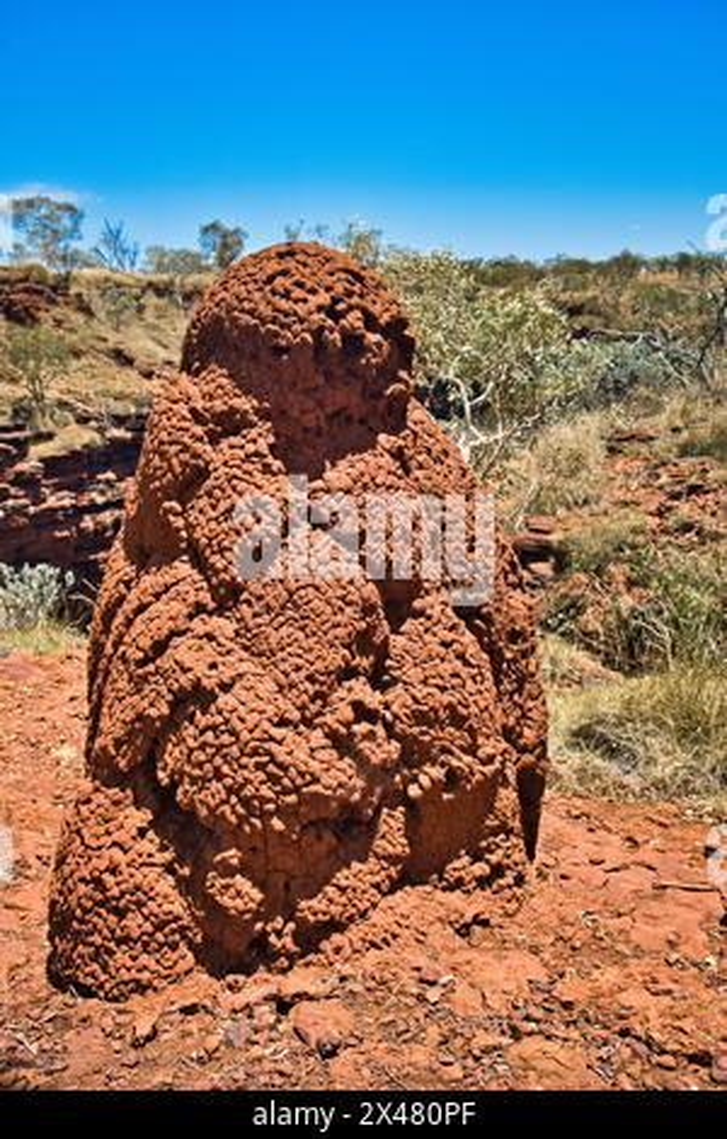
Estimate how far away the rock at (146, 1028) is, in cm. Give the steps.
Edges: (148, 1010), (142, 1046)
Actual size ≈ 8.9 cm
Size in pixels = √((148 − 142)² + (1046 − 1010)²) = 36 px
Focal length ≈ 980 px
Distance from the camera = focal length × actual size ÷ size in pixels = 980 × 8.9 ÷ 36 = 242.3 cm
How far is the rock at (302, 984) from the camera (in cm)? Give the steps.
Edges: (276, 994), (336, 980)
Actual size ≈ 15.6 cm
Size in pixels = √((336 − 276)² + (994 − 980)²) = 62 px
Distance from the camera = focal length × actual size ÷ size in pixels = 980 × 15.6 ÷ 62 = 246.6 cm
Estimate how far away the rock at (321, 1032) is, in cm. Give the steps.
Edges: (290, 1021), (354, 1021)
Actual size ≈ 15.2 cm
Size in pixels = 354 − 290 = 64 px
Distance from the camera = focal length × actual size ÷ size in pixels = 980 × 15.2 ÷ 64 = 232.8 cm
